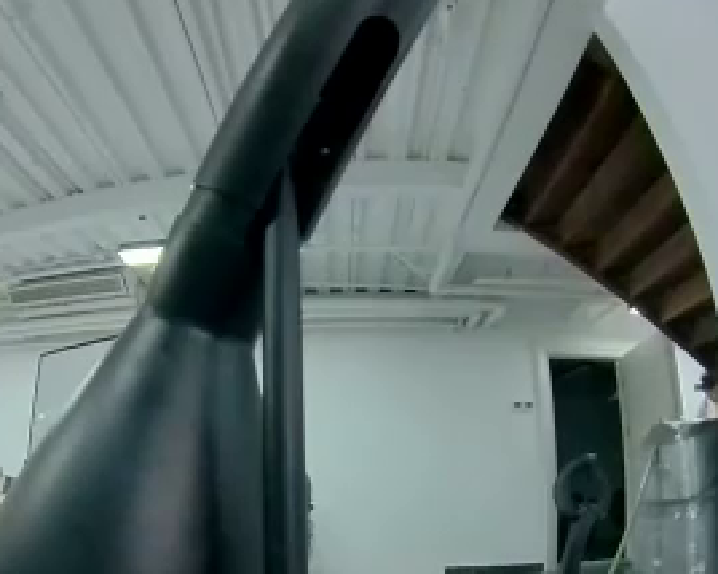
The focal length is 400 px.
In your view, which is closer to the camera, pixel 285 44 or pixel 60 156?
pixel 285 44

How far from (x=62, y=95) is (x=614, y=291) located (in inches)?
128.33

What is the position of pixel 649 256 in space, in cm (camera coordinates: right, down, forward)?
(172.4, -27.5, 230.7)

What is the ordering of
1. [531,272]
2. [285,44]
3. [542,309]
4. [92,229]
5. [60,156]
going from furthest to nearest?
[542,309] → [531,272] → [92,229] → [60,156] → [285,44]

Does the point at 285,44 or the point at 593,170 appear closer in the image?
the point at 285,44

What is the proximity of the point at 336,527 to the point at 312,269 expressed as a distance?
7.096 feet

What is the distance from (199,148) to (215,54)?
0.628 m

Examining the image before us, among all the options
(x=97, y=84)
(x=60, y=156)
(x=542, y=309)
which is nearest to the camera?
(x=97, y=84)

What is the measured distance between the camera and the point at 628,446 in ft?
10.927

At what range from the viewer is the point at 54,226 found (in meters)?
2.286

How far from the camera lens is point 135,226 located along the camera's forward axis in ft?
9.091

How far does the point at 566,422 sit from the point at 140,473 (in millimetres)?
4021

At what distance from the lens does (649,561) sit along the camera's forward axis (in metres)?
1.652

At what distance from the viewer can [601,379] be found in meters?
3.632

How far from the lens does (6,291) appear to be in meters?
2.892

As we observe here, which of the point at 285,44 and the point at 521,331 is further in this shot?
the point at 521,331

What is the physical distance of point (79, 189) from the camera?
2352 mm

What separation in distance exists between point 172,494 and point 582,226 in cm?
273.7

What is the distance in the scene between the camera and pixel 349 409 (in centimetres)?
335.6

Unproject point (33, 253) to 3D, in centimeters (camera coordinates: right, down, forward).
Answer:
(-263.0, -45.4, 281.9)

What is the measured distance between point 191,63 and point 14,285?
254.8cm

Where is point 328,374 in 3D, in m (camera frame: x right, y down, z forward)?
(-0.261, 0.749, 3.490)

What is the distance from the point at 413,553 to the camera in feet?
9.265
